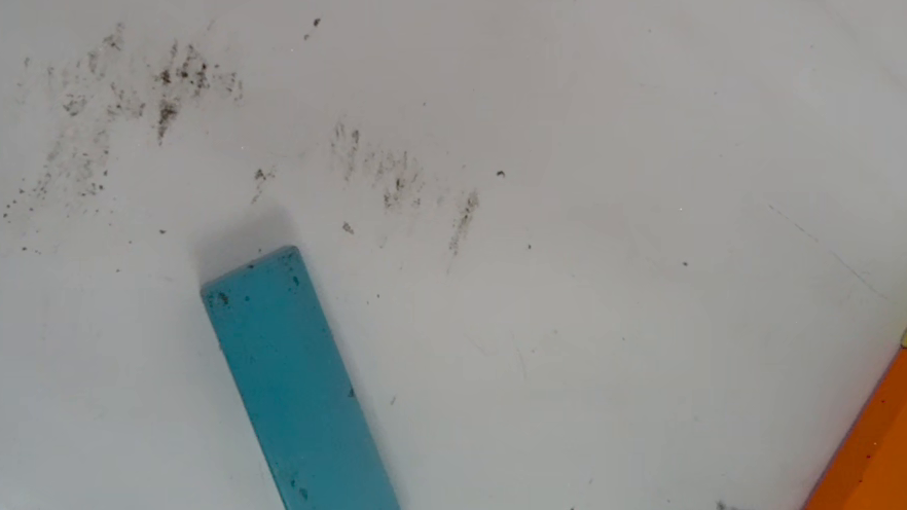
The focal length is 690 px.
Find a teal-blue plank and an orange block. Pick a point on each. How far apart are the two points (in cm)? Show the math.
Teal-blue plank: pixel (264, 308), depth: about 19.3 cm
Orange block: pixel (887, 468), depth: about 24.4 cm
Offset across the image: about 22.0 cm
Depth offset = 24.4 - 19.3 = 5.1 cm
Straight-line distance = sqrt(offset across the image^2 + depth offset^2) = sqrt(22.0^2 + 5.1^2) = 22.6 cm
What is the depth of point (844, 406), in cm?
25.9
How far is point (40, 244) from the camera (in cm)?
19.4
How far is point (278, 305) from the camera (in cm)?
19.4
